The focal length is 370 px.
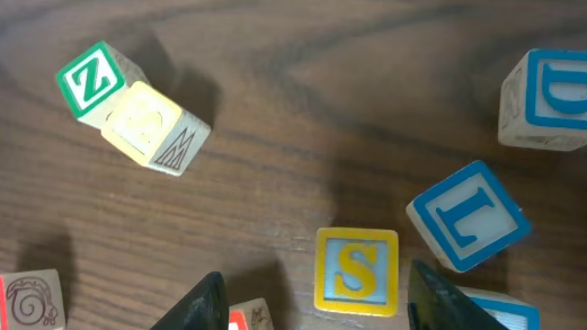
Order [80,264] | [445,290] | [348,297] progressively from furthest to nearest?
[80,264] > [348,297] > [445,290]

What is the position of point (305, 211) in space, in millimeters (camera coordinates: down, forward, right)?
(21, 170, 6)

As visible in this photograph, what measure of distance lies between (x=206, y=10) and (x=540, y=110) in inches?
6.70

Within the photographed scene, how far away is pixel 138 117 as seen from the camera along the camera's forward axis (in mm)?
164

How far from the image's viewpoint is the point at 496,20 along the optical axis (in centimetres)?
16.8

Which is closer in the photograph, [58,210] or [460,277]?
[460,277]

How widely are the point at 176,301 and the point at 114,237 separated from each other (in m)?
0.047

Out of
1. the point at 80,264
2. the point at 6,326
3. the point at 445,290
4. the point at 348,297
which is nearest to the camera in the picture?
the point at 445,290

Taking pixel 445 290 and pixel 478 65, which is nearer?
pixel 445 290

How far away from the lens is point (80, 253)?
0.191 meters

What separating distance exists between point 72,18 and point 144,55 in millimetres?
60

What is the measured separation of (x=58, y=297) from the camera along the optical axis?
186 millimetres

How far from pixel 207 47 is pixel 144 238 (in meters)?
0.105

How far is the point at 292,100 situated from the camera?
0.598 ft

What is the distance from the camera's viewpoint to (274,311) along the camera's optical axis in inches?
6.47

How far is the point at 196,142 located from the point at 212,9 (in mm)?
78

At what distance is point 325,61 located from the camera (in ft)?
0.600

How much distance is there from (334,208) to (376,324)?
0.173 feet

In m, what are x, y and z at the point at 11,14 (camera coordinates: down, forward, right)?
(-0.095, 0.235, -0.178)

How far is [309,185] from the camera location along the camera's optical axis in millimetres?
172

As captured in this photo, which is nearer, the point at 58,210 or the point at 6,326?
the point at 6,326

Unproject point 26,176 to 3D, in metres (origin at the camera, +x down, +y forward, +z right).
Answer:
(0.006, 0.208, -0.150)

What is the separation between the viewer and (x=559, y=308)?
0.140 meters
